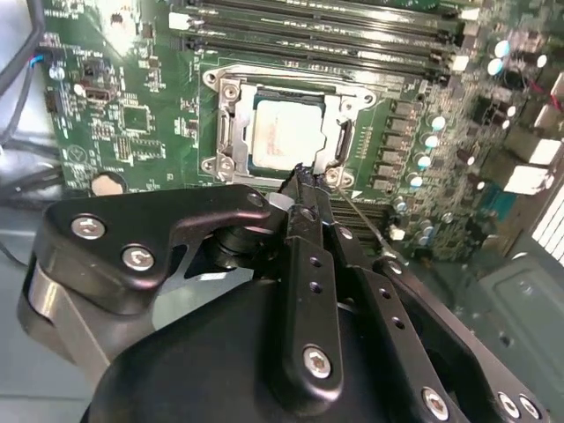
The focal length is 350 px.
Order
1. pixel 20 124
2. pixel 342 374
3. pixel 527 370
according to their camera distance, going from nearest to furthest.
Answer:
pixel 342 374, pixel 527 370, pixel 20 124

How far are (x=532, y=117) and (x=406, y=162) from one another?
0.076 meters

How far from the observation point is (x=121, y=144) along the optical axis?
222 millimetres

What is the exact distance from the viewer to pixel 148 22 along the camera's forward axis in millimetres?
186

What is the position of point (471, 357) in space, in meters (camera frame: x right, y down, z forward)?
(0.048, 0.037, 0.088)

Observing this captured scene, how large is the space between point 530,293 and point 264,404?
206mm

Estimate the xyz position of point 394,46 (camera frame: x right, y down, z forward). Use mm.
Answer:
(64, -91, 194)

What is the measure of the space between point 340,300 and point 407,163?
16.2 cm

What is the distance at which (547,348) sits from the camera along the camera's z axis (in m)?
0.179

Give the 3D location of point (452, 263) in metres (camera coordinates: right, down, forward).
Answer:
(0.137, 0.043, 0.277)

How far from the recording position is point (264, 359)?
6.6cm

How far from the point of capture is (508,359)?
7.67 inches

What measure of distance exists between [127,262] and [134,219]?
14 millimetres

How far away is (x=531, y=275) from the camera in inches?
8.18

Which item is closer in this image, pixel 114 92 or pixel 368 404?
pixel 368 404

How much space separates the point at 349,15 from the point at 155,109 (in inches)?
4.84

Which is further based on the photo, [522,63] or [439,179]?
[439,179]

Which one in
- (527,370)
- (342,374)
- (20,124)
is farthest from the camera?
(20,124)

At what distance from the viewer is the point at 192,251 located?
0.096 m

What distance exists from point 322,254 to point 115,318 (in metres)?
0.054

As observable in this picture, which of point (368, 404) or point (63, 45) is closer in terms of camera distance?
point (368, 404)

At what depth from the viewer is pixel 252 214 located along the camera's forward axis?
107mm

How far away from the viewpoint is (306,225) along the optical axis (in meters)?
0.117
